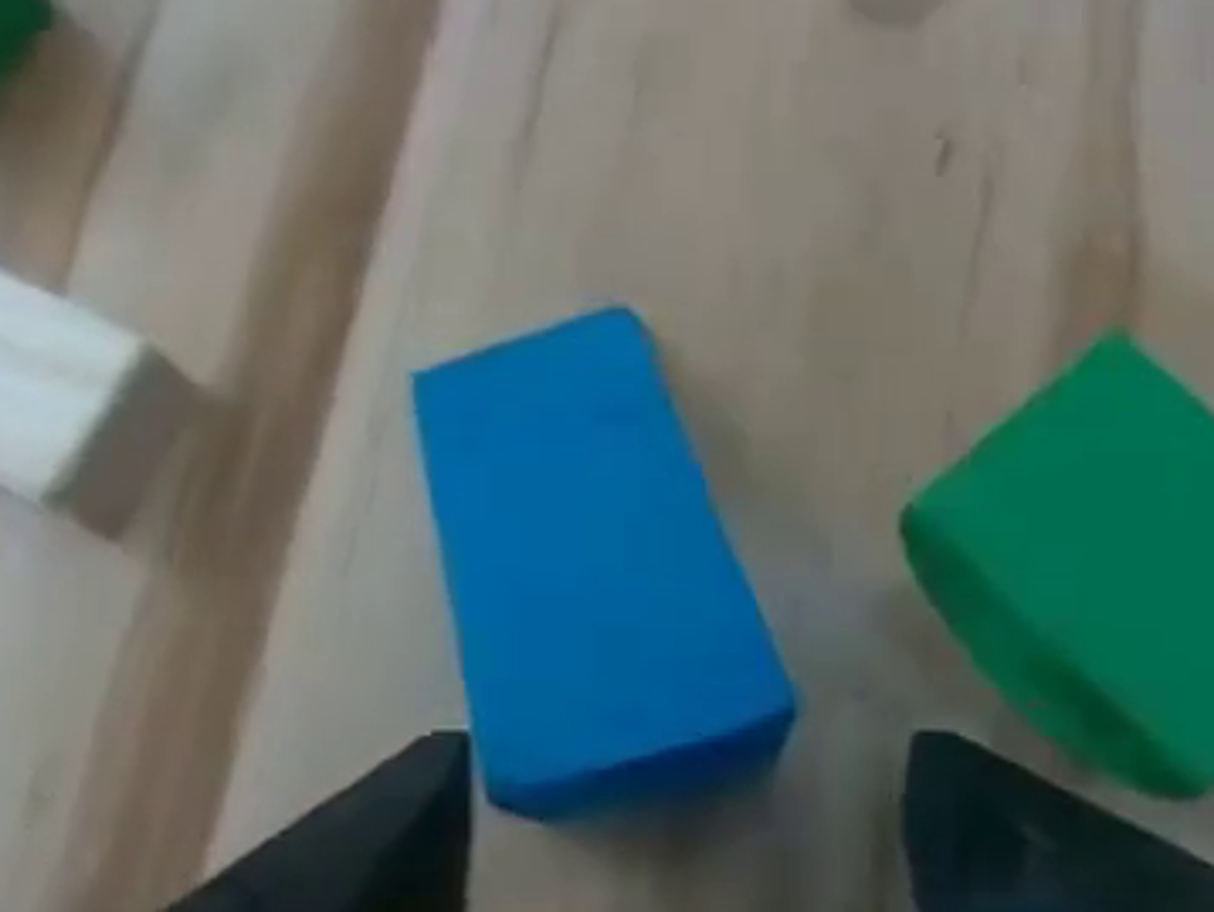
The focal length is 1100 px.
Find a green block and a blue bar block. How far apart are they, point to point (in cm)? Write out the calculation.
Green block: at (1151, 605), depth ~ 10.5 cm
Blue bar block: at (595, 605), depth ~ 11.2 cm
Difference across the image ~ 5.4 cm
Depth difference = 11.2 - 10.5 = 0.7 cm
Straight-line distance = sqrt(difference across the image**2 + depth difference**2) = sqrt(5.4**2 + 0.7**2) = 5.4 cm
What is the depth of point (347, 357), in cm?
14.7
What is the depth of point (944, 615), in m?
0.126
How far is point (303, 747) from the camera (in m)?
0.134
